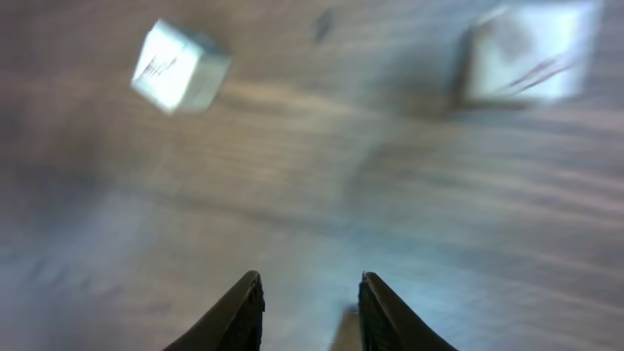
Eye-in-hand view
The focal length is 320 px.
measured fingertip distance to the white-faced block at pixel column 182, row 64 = 11.9 centimeters.
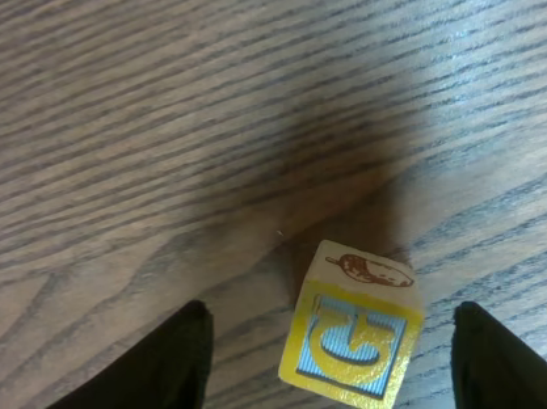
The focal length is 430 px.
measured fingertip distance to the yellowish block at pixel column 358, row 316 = 1.1 centimeters.
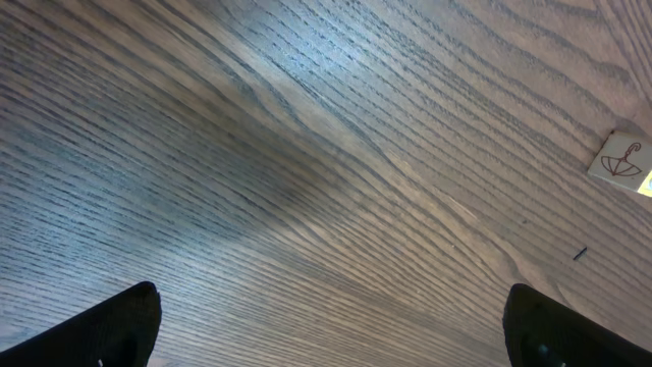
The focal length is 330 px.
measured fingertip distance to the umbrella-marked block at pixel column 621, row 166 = 21.3 centimeters.
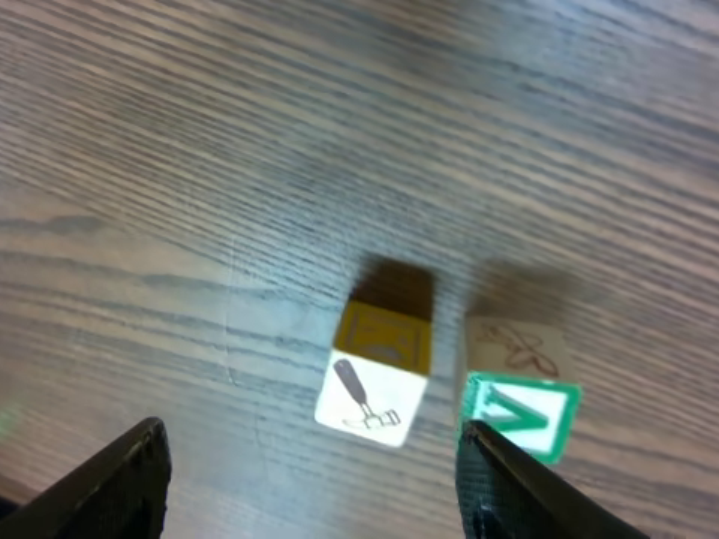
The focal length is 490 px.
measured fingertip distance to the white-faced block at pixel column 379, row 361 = 5.1 centimeters.
